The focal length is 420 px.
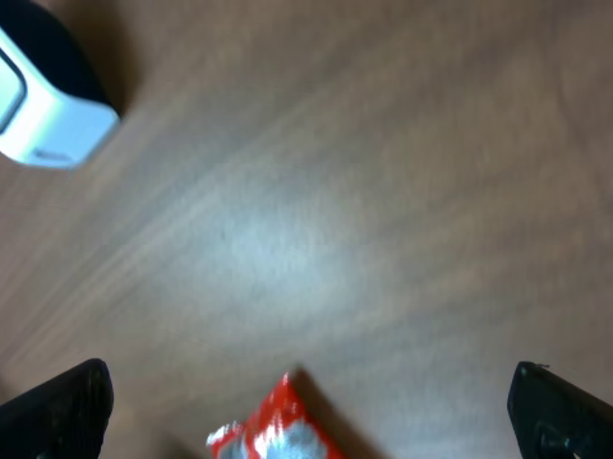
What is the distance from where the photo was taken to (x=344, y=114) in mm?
254

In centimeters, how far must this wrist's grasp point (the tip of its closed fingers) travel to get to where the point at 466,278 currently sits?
16.9

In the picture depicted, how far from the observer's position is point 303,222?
0.925 ft

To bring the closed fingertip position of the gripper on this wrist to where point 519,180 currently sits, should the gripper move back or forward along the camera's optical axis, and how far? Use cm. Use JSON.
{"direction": "forward", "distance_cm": 12.0}

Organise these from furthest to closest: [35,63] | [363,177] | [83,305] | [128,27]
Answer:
[83,305], [128,27], [35,63], [363,177]

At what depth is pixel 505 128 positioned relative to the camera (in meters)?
0.213

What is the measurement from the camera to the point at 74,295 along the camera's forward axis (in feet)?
1.411

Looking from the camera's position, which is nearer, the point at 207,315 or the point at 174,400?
the point at 207,315

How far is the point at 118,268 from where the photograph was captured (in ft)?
1.270

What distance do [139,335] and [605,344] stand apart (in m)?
0.362

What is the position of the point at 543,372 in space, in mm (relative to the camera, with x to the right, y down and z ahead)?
(48, 29, 83)

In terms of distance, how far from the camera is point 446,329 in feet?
0.815

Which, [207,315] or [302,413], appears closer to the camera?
[302,413]

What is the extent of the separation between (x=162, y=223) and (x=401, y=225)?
0.202m

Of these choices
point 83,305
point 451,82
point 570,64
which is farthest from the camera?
point 83,305

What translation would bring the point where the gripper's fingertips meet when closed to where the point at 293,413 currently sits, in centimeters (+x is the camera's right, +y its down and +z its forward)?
(-1.0, 9.5, 19.6)

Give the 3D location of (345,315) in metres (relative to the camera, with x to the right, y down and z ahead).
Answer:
(0.026, 0.058, 0.280)

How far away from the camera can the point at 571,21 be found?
19.2cm

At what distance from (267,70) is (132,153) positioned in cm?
14.8

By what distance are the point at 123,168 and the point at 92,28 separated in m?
0.118

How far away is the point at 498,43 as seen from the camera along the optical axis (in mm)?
207

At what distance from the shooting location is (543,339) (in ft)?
0.734

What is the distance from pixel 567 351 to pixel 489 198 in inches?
3.62

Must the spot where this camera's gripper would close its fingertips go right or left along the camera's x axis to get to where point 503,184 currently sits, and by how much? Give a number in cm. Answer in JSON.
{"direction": "right", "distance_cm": 10.4}

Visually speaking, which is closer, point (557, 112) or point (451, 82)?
point (557, 112)

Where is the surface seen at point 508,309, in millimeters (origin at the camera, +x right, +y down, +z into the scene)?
(113, 45, 229)

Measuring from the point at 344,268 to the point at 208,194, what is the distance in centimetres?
12.0
